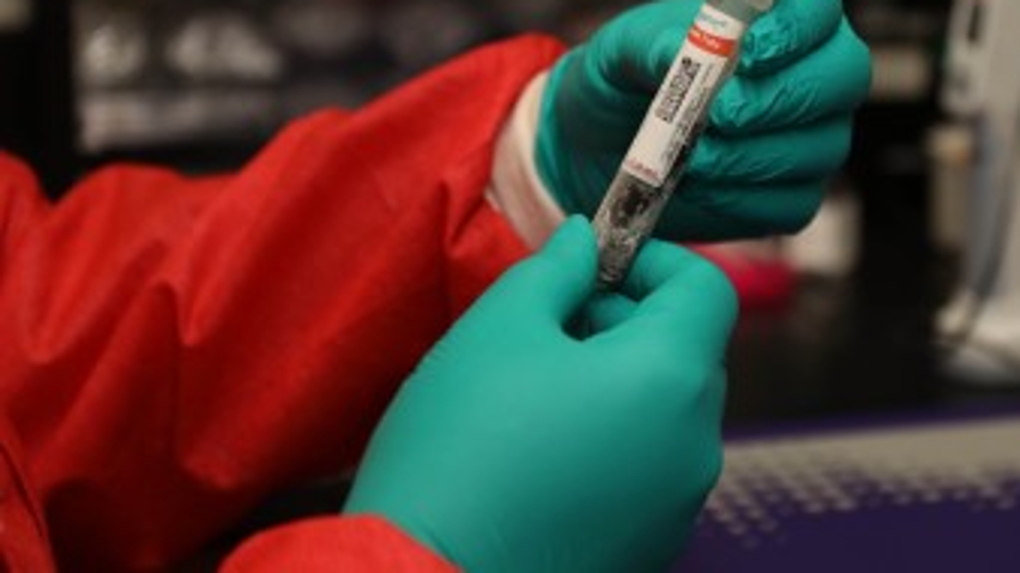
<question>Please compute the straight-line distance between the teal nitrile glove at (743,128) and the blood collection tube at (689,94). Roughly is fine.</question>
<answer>Best guess: 0.04 meters.</answer>
